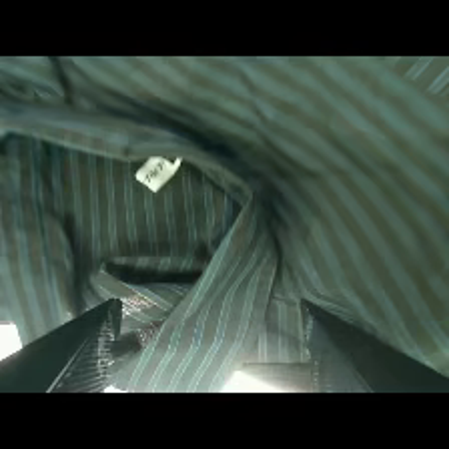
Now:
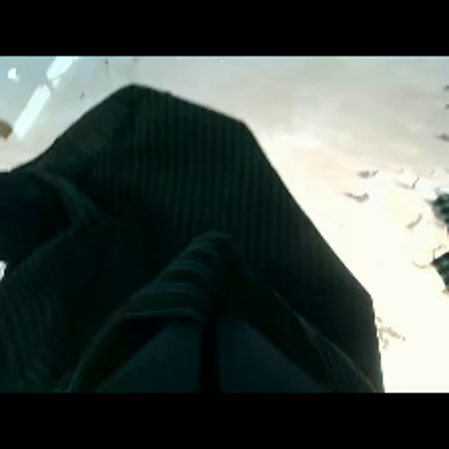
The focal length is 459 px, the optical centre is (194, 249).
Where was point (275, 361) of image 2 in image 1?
on the gripper
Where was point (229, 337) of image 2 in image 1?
on the gripper
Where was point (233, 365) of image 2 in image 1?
on the gripper
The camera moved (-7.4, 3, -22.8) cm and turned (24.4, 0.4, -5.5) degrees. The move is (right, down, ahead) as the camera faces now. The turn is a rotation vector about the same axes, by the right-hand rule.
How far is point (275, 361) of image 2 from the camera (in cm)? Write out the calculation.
Same point in image 1: it moves with the camera, so can't triangulate
Depth ≈ 11.5 cm
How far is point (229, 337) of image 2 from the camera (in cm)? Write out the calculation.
Same point in image 1: it moves with the camera, so can't triangulate
Depth ≈ 13.0 cm
